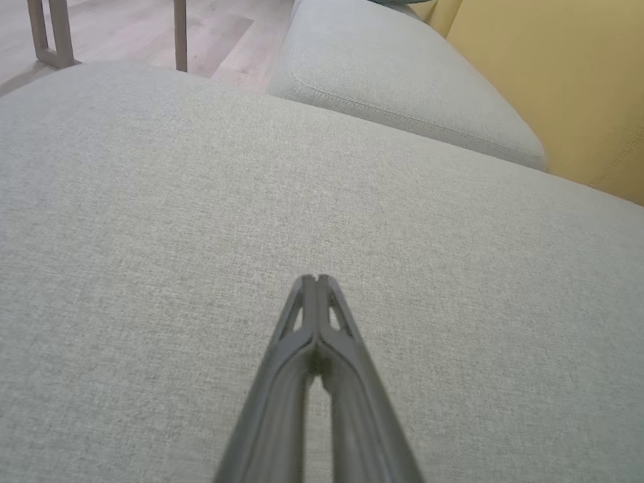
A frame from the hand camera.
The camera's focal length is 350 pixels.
> Which of the point at (x=601, y=190) and the point at (x=174, y=228) is at the greater distance from the camera?
The point at (x=601, y=190)
> Need to know how much deeper the point at (x=459, y=144) is than the point at (x=2, y=286). In centimetres, please.
48.6cm
> What is the depth value of the point at (x=418, y=285) (centimetres)?
23.8cm
